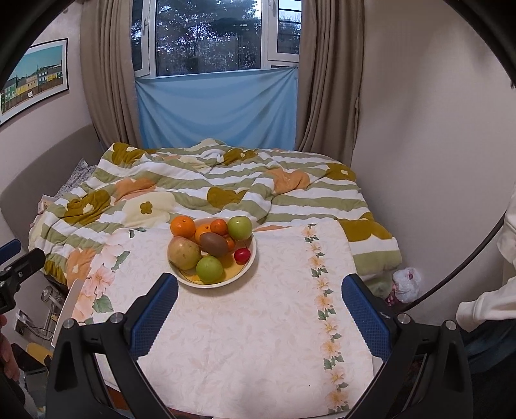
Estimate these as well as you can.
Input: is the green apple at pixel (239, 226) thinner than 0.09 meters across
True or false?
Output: True
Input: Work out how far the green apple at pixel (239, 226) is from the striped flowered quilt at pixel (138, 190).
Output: 32 inches
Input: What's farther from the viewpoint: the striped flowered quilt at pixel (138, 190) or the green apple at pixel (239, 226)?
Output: The striped flowered quilt
